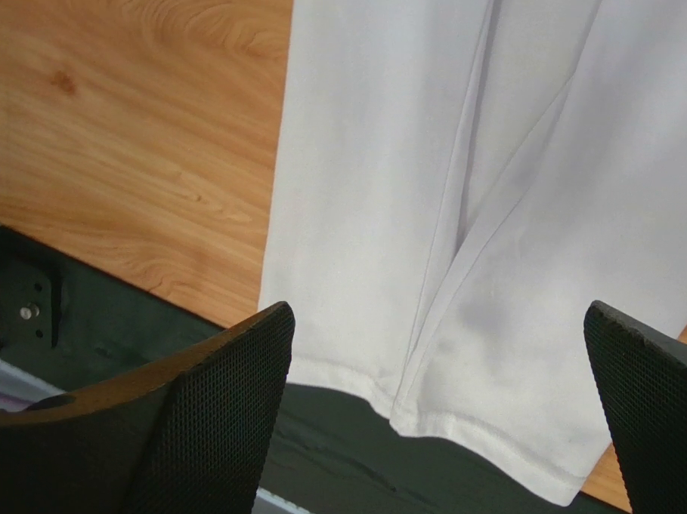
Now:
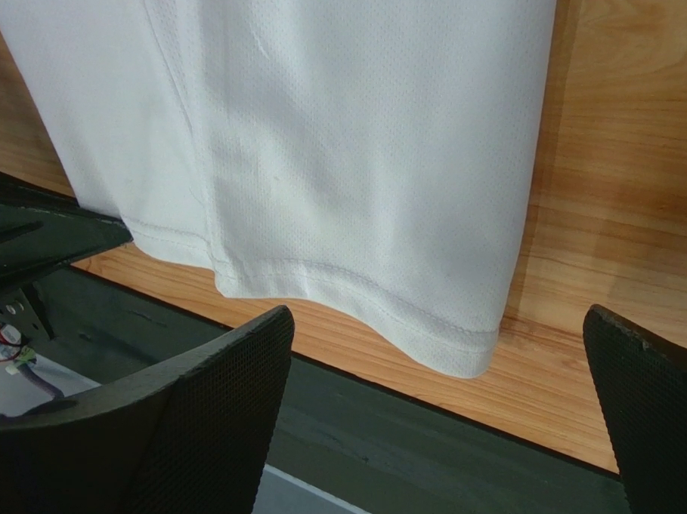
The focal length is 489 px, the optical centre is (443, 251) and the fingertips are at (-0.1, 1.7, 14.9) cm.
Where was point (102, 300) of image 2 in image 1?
[151, 320]
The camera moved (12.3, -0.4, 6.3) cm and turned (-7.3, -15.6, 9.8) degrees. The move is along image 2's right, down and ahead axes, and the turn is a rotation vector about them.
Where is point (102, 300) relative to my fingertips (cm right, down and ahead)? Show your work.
In image 1: (151, 320)
Lens distortion: small
With the camera's turn undone = (151, 320) rotated by (7.3, 15.6, -9.8) degrees = (321, 285)
Parallax in x = 321 − 102 = 219 px
Pixels from centre = 321 − 443 = -122 px
Depth = (focal length × move right − pixels from centre × move ahead) ÷ parallax = (489 × 12.3 − (-122) × 6.3) ÷ 219 = (6014.7 − (-768.6)) ÷ 219 = 6783.3 ÷ 219 = 31.0 cm
Right of the camera ≈ -21.9 cm
Down from the camera ≈ 3.1 cm
Offset = (right, down, depth) − fingertips = (-21.9, 3.1, 31.0) − (-0.1, 1.7, 14.9) = (-21.8, 1.4, 16.1) cm
Between the fingers? no
